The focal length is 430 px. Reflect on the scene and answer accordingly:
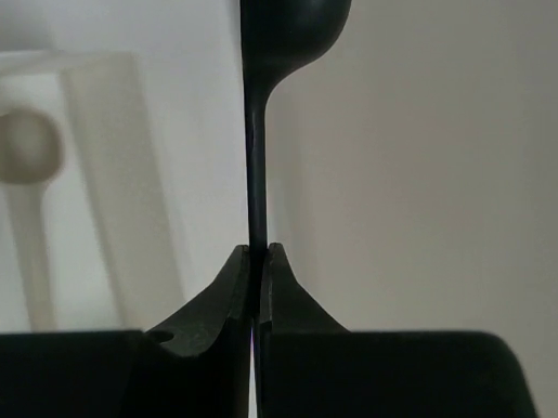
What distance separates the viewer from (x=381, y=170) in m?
0.346

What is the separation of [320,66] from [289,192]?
5.14 inches

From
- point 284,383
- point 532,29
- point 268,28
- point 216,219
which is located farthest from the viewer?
point 216,219

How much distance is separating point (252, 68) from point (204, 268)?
28.0 centimetres

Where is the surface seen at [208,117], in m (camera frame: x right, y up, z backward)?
(-0.059, 0.076, -0.356)

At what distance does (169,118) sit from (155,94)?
2.1cm

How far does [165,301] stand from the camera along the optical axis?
345 mm

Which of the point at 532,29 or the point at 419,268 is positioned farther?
the point at 419,268

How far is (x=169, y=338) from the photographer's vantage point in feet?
0.237

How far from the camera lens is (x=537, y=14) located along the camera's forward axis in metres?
0.235

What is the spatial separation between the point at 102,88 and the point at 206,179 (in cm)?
11.0

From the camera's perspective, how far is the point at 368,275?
15.48 inches

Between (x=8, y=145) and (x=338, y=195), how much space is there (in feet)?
0.844

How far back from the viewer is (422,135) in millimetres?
311

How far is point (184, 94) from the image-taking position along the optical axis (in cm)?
33.7

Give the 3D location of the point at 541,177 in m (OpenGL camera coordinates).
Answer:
(0.161, 0.020, -0.261)

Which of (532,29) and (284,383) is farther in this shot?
(532,29)

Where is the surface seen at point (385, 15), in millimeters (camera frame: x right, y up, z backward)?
(75, 137, -300)

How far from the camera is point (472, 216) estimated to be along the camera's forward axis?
0.302 metres

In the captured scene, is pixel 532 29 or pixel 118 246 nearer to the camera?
pixel 532 29

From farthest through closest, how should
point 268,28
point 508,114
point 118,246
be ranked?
point 118,246, point 508,114, point 268,28

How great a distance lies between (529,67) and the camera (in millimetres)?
246

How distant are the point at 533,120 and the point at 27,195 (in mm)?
312
